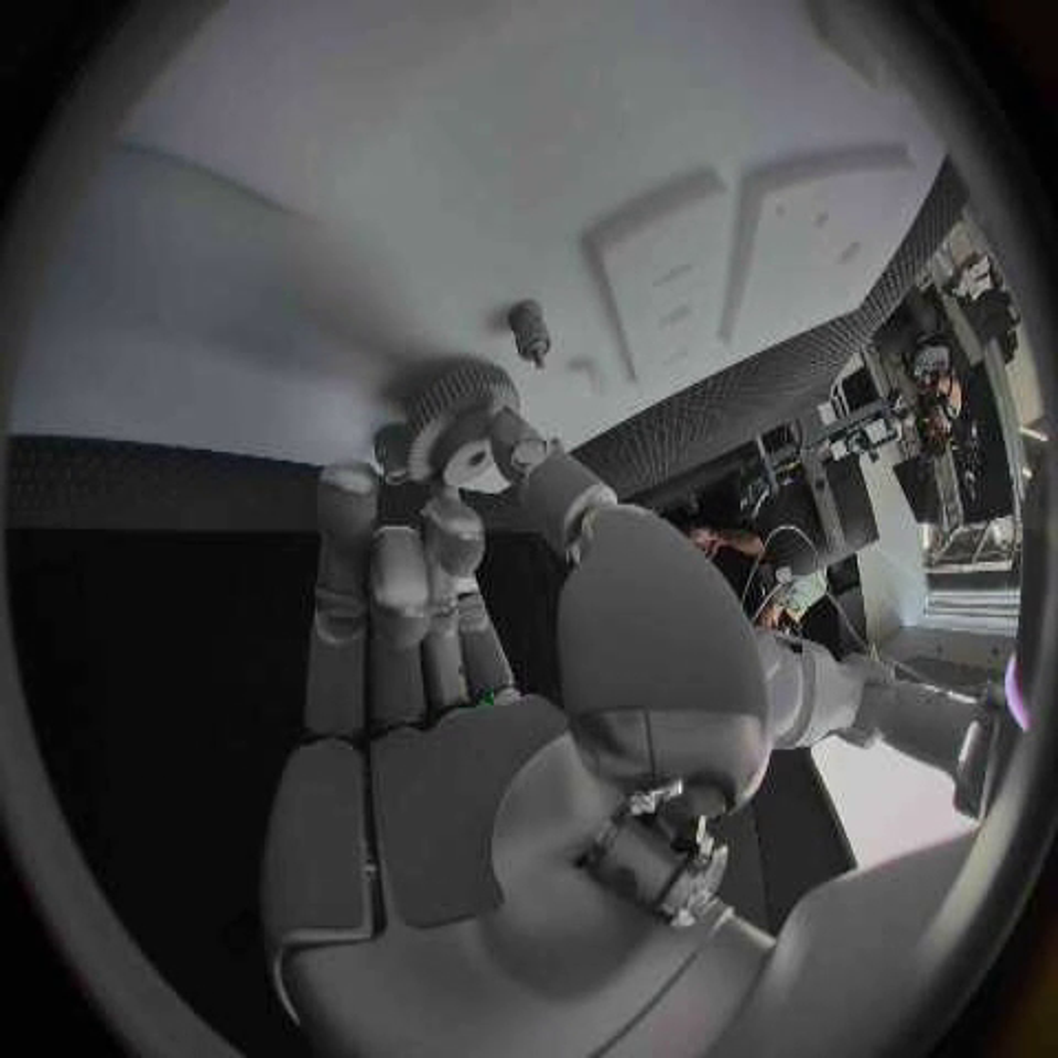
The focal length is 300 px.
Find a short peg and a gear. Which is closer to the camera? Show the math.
Short peg: pixel (530, 331), depth ~ 10.1 cm
Gear: pixel (450, 417), depth ~ 12.4 cm
Depths: 10.1 < 12.4
Closer: short peg
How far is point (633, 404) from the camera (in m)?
0.220
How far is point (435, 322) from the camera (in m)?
0.098
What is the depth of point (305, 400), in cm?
10.2
